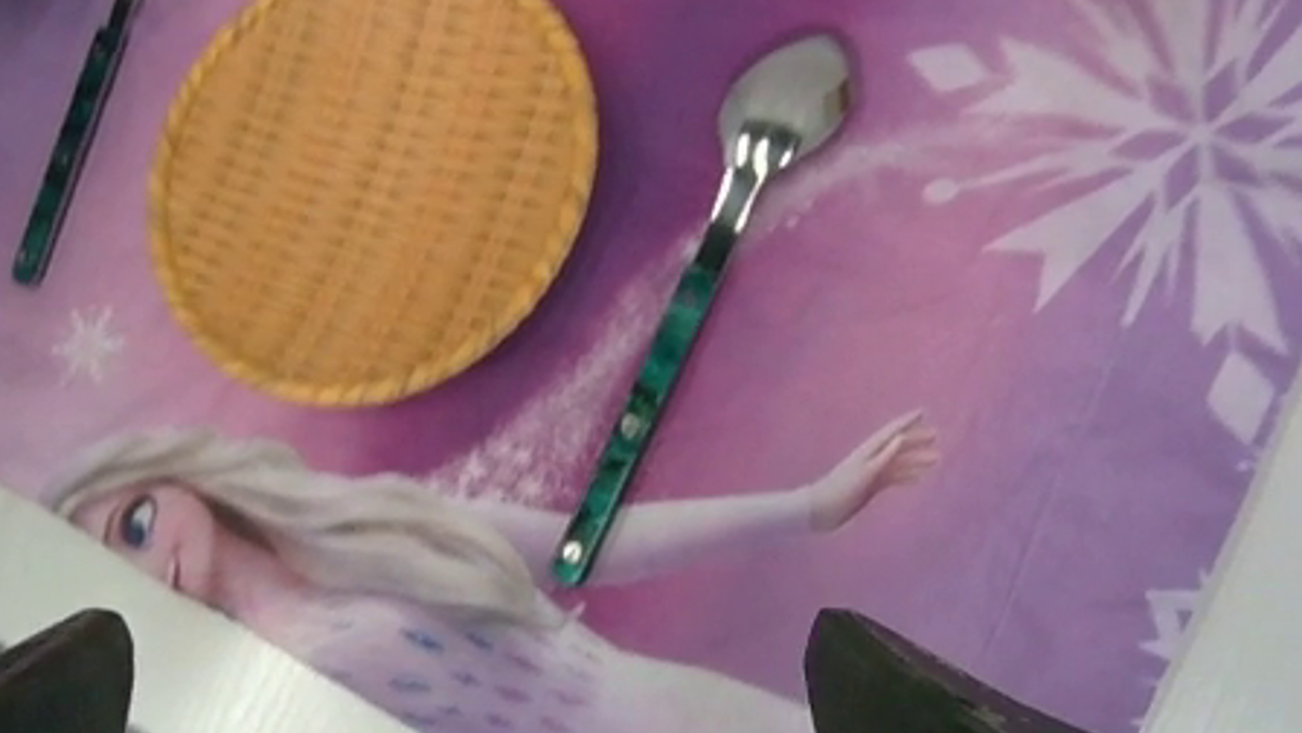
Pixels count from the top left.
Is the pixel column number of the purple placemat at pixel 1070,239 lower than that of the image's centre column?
no

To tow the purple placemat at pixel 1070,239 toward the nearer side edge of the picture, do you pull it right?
yes

